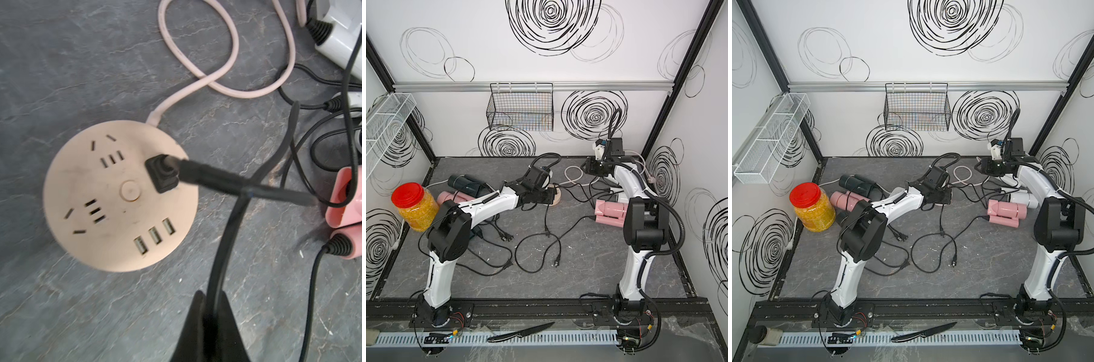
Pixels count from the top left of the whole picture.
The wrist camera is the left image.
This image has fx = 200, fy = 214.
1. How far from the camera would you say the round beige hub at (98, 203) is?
6.1 in
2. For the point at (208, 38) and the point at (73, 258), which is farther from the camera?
the point at (208, 38)
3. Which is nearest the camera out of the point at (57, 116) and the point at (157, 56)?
the point at (57, 116)
